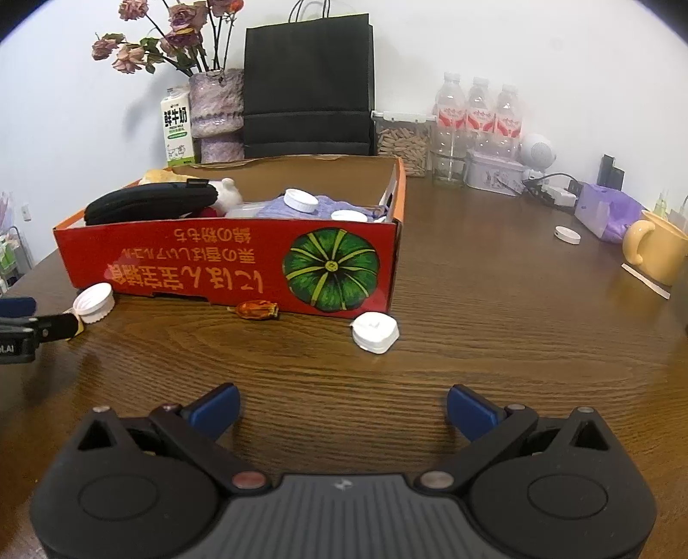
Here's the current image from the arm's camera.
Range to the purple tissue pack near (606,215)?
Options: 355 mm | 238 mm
355 mm
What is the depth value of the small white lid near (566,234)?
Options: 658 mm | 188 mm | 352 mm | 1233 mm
352 mm
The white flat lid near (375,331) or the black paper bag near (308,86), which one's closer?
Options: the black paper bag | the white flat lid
the white flat lid
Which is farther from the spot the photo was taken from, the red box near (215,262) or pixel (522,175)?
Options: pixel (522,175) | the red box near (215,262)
pixel (522,175)
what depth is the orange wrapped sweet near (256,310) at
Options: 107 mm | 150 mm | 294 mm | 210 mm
210 mm
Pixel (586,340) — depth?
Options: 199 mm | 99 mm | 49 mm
199 mm
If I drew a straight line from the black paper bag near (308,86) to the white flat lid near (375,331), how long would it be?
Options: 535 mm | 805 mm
535 mm
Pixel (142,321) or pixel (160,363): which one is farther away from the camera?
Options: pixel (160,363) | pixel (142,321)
pixel (142,321)
